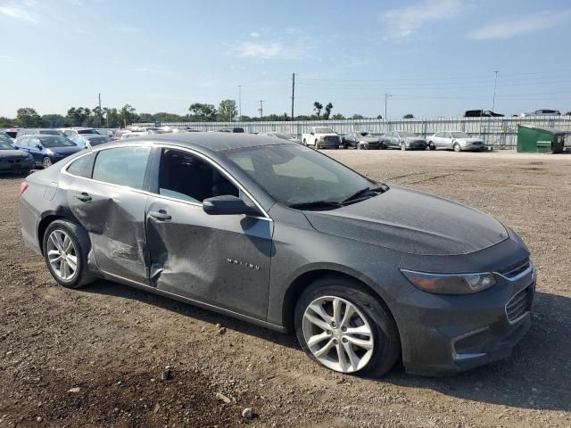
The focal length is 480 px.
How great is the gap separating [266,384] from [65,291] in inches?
106

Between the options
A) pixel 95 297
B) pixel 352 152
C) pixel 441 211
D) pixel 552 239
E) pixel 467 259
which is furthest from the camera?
pixel 352 152

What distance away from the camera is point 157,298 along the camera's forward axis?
4.73 meters

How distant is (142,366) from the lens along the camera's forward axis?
3479 mm

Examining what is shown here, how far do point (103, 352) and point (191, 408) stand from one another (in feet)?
3.60

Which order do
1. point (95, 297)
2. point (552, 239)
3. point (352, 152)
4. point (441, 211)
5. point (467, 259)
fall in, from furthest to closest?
point (352, 152) → point (552, 239) → point (95, 297) → point (441, 211) → point (467, 259)

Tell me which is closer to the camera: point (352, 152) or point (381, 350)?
point (381, 350)

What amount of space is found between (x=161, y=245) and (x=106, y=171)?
1.12 metres

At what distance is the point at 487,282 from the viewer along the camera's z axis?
304 centimetres

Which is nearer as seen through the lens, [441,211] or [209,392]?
[209,392]

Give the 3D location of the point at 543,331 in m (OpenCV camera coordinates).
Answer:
(2.08, 0.95, 3.90)

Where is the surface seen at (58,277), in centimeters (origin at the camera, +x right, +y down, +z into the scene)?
(-234, 66, 498)

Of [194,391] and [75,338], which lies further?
[75,338]

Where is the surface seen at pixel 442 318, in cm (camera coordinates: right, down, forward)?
(96, 64, 294)

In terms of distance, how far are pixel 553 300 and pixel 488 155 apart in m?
26.4

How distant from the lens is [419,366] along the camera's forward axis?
3.05 m

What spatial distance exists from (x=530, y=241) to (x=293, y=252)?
463 centimetres

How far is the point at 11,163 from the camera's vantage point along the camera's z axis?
1634cm

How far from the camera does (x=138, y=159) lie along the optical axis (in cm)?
438

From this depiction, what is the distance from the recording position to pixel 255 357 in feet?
11.8

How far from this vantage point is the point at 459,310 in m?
2.93

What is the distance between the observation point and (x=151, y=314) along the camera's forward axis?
14.3 feet

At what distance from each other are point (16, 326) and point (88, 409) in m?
1.59
